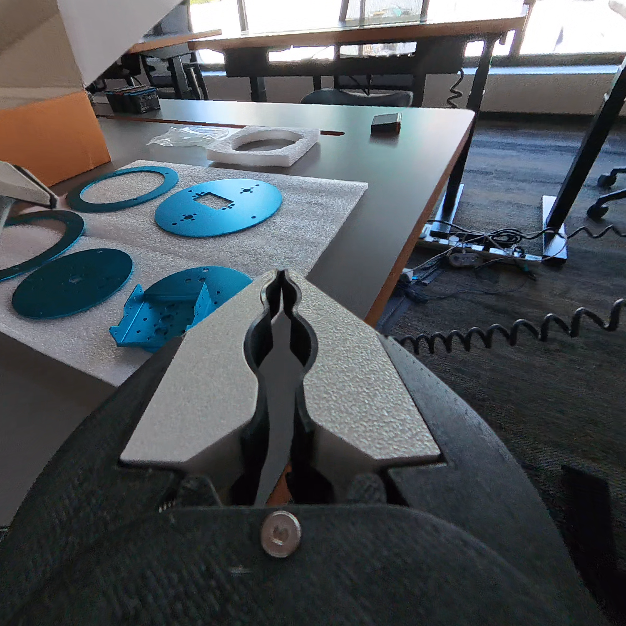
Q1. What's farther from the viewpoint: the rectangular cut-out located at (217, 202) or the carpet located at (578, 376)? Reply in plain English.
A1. Measured from the camera, the farther of the rectangular cut-out located at (217, 202) and the carpet located at (578, 376) is the carpet.

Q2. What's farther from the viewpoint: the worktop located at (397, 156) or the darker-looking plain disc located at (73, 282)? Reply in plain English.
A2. Measured from the camera, the farther of the worktop located at (397, 156) and the darker-looking plain disc located at (73, 282) is the worktop.

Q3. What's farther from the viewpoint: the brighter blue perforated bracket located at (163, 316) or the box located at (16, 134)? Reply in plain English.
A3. Measured from the camera, the farther of the brighter blue perforated bracket located at (163, 316) and the box located at (16, 134) is the box.

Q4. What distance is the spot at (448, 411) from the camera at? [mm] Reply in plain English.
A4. From the lens, the spot at (448, 411) is about 77 mm away.

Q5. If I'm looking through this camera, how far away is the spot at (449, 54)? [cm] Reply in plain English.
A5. The z-distance from the camera to the spot at (449, 54) is 106.8 cm.

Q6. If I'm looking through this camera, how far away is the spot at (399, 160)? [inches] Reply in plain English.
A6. Relative to the camera, the spot at (399, 160) sits at a depth of 15.3 in.

